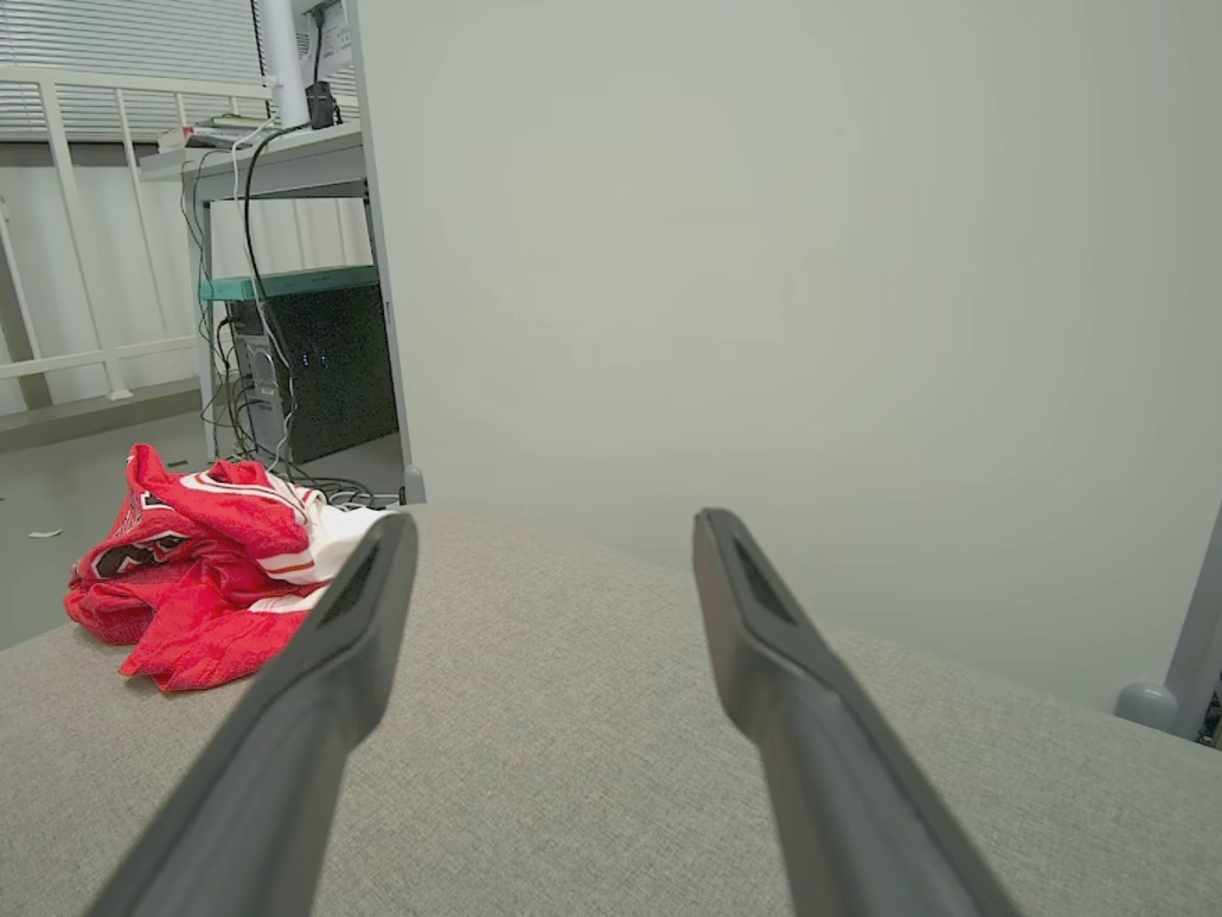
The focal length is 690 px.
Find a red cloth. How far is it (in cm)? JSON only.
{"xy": [171, 580], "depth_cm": 43.0}
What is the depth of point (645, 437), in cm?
81.2
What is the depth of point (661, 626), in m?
0.425
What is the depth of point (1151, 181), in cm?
46.0
